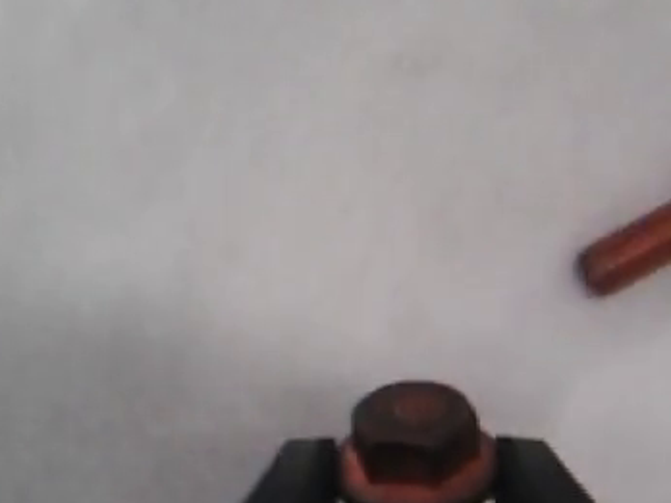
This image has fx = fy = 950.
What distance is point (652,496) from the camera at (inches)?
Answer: Roughly 7.0 in.
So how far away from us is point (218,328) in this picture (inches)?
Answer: It's roughly 5.9 in from the lens.
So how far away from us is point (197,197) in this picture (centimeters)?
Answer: Estimated at 14.6 cm.
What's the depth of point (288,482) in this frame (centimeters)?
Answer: Around 10.2 cm.
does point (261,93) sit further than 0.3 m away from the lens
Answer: No
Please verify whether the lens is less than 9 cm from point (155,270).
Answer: No
